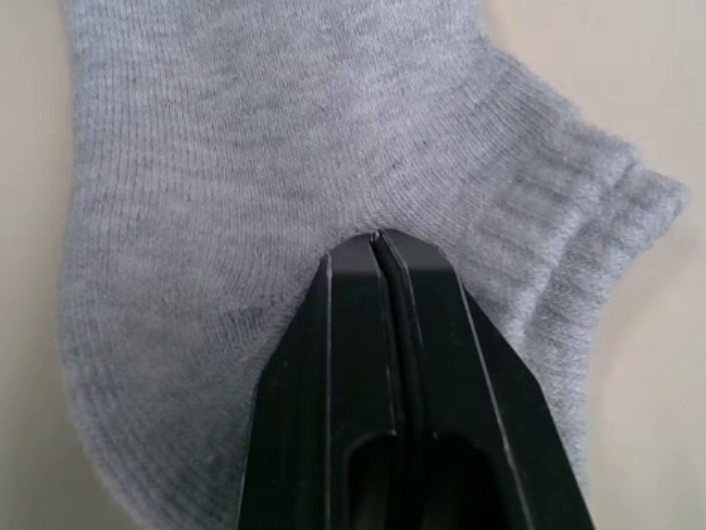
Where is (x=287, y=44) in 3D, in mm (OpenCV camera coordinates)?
(-12, -39, 101)

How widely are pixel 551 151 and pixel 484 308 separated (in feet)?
0.094

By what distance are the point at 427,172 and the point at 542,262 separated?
24mm

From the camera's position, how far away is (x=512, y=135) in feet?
0.322

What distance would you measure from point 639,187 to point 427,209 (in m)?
0.033

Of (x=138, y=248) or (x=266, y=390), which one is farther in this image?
(x=138, y=248)

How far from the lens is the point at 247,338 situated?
86 millimetres

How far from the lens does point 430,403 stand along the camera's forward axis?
0.197 feet

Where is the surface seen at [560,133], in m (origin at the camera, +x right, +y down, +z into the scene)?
(0.034, -0.022, 0.096)

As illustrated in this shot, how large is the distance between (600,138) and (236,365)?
0.068 meters

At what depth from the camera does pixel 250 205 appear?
9.5cm

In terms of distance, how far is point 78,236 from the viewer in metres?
0.090

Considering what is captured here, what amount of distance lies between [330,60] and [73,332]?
0.061 metres

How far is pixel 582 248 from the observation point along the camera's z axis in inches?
3.45

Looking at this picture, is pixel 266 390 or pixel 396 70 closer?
pixel 266 390

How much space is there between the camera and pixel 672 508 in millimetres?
94

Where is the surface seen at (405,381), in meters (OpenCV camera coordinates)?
(0.006, 0.012, 0.063)

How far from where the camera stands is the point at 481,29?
0.353 feet

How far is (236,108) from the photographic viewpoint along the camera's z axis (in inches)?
3.92

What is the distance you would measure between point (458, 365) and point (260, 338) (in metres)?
0.033
